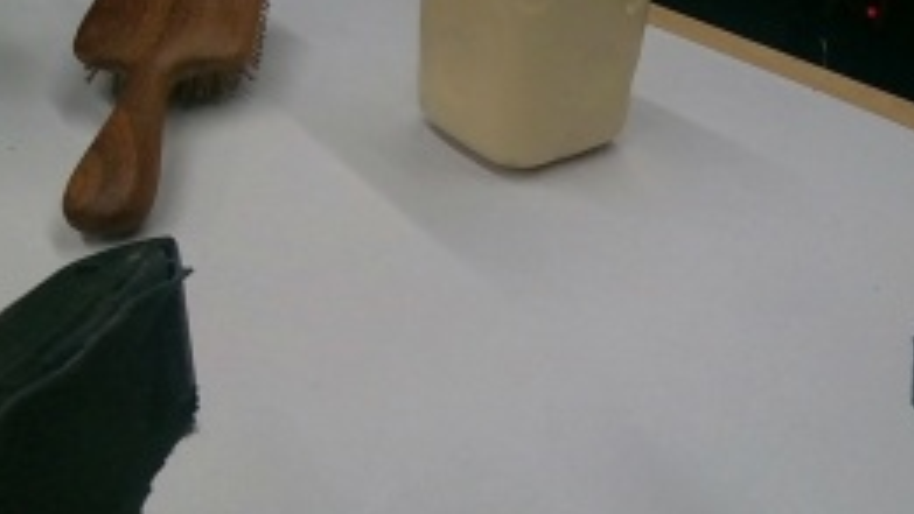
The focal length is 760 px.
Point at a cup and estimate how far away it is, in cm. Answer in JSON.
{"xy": [537, 15], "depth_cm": 29.6}
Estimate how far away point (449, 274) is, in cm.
27.4
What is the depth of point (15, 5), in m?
0.472
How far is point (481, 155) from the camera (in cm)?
34.0
